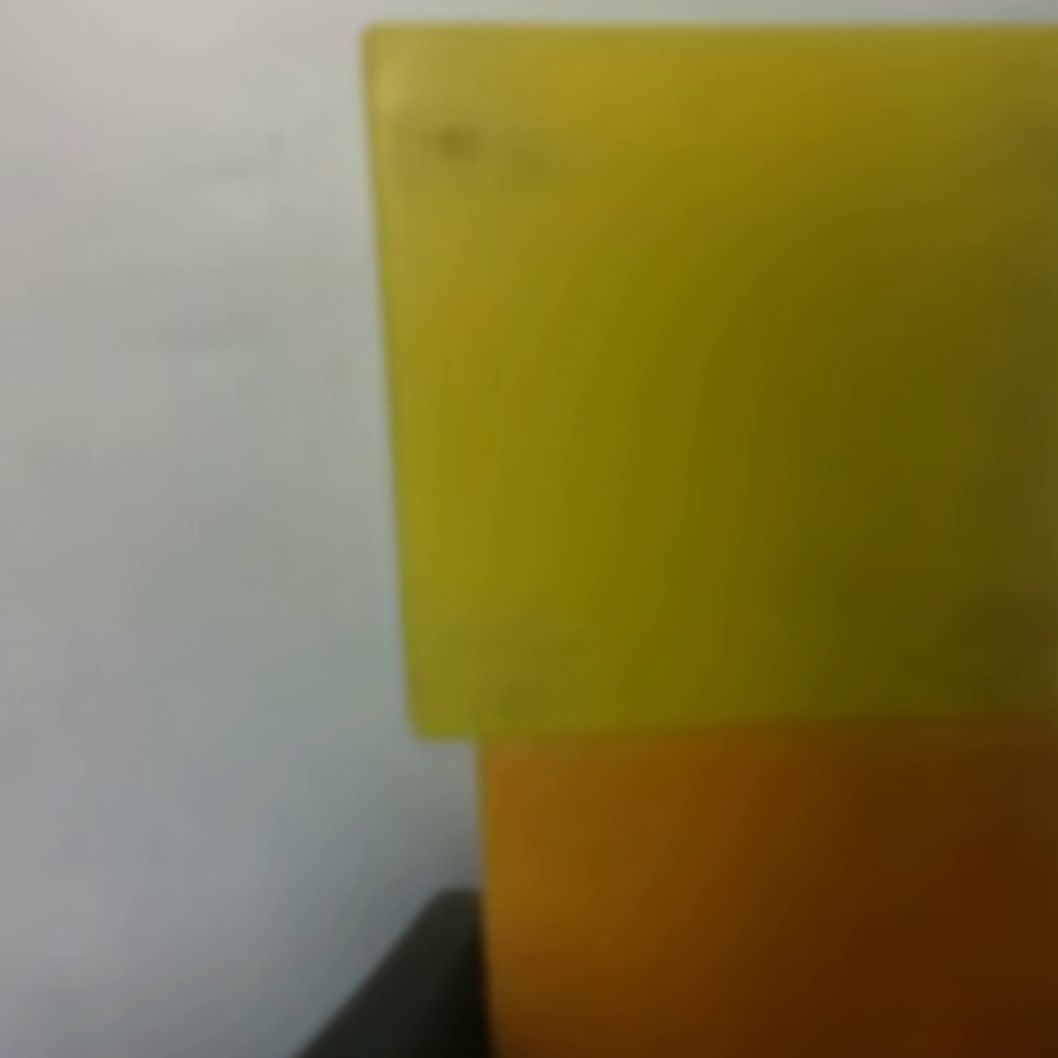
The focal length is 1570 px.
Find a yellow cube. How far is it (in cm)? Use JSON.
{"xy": [734, 292], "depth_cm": 8.6}
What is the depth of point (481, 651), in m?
0.091
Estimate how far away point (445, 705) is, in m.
0.092
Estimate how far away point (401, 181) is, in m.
0.084
